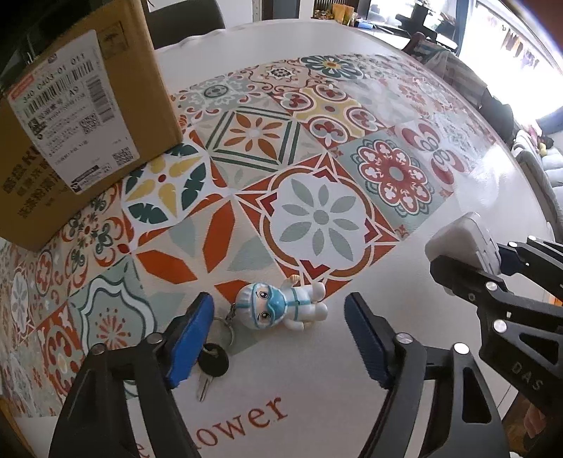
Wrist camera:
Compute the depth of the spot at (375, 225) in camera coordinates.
154mm
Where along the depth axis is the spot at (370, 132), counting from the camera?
191mm
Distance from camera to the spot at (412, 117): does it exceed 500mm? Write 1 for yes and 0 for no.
0
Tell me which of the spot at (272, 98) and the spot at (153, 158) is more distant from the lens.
the spot at (272, 98)
